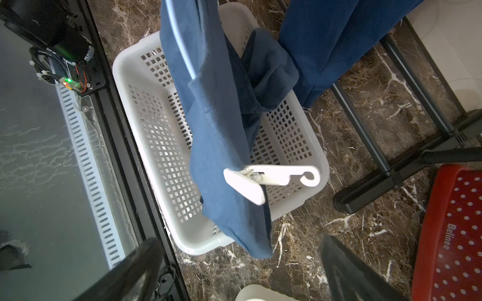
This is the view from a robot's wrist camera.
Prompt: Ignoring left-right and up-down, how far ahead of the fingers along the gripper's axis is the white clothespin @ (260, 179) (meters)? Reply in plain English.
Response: The white clothespin @ (260, 179) lies ahead of the gripper tips, along the gripper axis, by 0.038m.

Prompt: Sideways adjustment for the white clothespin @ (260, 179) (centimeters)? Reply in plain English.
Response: The horizontal offset in the image from the tool tip to the white clothespin @ (260, 179) is 1.4cm to the right.

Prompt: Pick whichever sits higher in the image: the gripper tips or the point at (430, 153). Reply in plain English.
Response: The point at (430, 153) is higher in the image.

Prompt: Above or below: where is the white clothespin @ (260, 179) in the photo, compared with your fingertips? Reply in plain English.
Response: The white clothespin @ (260, 179) appears above the fingertips in the photo.

